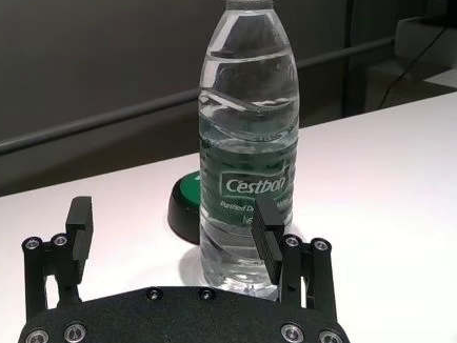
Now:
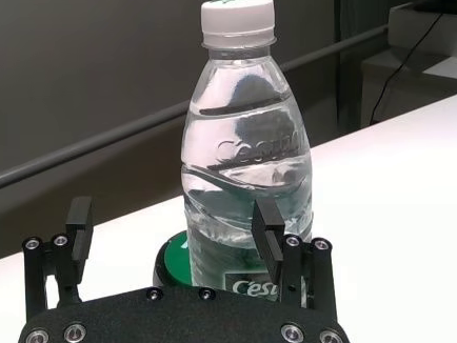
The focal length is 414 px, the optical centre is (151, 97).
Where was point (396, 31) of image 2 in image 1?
[402, 41]
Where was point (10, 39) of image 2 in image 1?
[43, 18]
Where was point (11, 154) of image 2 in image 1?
[34, 124]
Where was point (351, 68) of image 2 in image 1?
[357, 77]
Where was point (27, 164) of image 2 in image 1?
[53, 128]
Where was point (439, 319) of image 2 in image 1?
[396, 247]
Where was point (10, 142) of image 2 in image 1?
[34, 113]
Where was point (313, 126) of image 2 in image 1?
hidden
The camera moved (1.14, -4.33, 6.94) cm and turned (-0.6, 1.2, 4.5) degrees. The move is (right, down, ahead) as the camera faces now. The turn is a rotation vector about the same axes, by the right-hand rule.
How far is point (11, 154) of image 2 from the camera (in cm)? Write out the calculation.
Same point in image 1: (34, 124)
Lens distortion: small
With the camera's turn undone = (34, 124) rotated by (0.6, -1.2, -4.5) degrees = (27, 129)
Shift in y = 129 − 154 = -25 px
Pixels from centre = 129 − 97 = 32 px
Depth = (focal length × move down − pixels from centre × move ahead) / shift = (414 × (-4.33) − 32 × 6.94) / (-25) = (-1792.62 − 222.08) / (-25) = -2014.7 / (-25) = 80.6 cm
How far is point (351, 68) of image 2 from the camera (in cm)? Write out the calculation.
Same point in image 1: (357, 77)
Lens distortion: small
With the camera's turn undone = (357, 77) rotated by (0.6, -1.2, -4.5) degrees = (344, 57)
Shift in y = 57 − 68 = -11 px
Pixels from centre = 57 − 97 = -40 px
Depth = (focal length × move down − pixels from centre × move ahead) / shift = (414 × (-4.33) − (-40) × 6.94) / (-11) = (-1792.62 − (-277.6)) / (-11) = -1515.02 / (-11) = 137.7 cm
